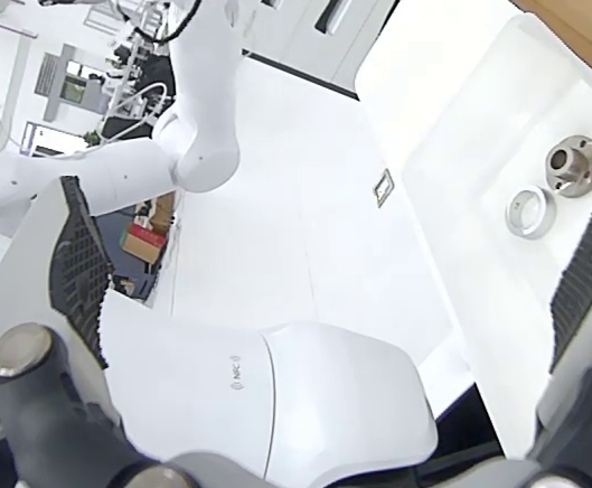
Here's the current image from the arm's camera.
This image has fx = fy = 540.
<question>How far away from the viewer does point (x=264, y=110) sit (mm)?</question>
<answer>Looks like 4022 mm.</answer>
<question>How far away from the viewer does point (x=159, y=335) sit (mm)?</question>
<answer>Looks like 566 mm.</answer>
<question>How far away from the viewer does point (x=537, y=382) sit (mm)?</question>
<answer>Looks like 448 mm.</answer>
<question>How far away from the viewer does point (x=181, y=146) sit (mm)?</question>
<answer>Looks like 698 mm.</answer>
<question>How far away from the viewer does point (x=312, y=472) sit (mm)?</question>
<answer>Looks like 545 mm.</answer>
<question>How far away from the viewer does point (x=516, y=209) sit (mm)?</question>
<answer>Looks like 493 mm.</answer>
